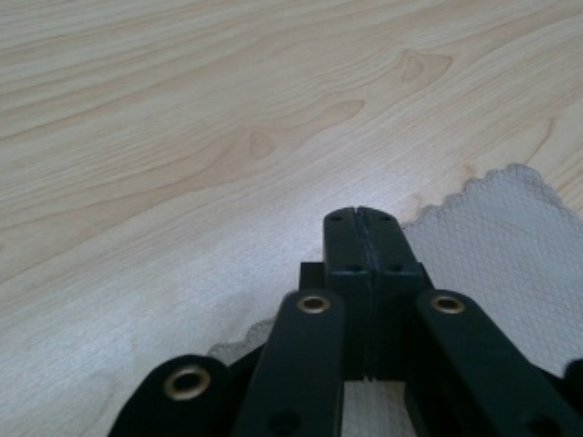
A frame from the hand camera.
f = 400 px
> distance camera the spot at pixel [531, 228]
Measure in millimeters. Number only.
167
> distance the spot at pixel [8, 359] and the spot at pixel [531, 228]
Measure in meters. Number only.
0.203
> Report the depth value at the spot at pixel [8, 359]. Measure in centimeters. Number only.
13.1
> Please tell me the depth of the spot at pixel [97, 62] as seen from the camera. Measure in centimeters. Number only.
19.5
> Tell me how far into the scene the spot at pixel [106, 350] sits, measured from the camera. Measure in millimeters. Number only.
134
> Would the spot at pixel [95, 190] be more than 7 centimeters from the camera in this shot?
yes
